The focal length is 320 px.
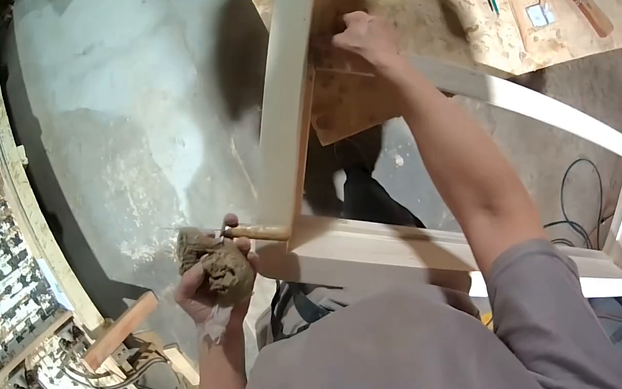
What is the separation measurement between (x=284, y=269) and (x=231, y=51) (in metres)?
1.16

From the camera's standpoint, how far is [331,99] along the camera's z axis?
1.642ft

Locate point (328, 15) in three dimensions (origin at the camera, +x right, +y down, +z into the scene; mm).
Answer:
(28, -289, 446)

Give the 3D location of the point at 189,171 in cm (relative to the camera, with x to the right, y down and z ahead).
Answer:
(-56.2, -11.3, 138.1)

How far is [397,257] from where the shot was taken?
446 mm

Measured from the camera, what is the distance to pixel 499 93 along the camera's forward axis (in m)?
0.44

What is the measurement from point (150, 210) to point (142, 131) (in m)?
0.40

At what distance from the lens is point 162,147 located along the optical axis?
136.5 centimetres

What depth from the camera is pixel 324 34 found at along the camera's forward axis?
1.469ft

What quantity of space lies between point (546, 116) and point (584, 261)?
270 mm

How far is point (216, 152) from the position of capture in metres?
1.37

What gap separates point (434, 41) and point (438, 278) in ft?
1.29

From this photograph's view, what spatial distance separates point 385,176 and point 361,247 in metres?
0.91

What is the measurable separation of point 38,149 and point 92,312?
1.10 meters

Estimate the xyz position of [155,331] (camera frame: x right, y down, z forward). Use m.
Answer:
(-1.009, 0.859, 1.706)

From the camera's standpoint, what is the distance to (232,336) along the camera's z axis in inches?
14.87

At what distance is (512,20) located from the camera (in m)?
0.45

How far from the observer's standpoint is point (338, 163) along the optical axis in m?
1.34
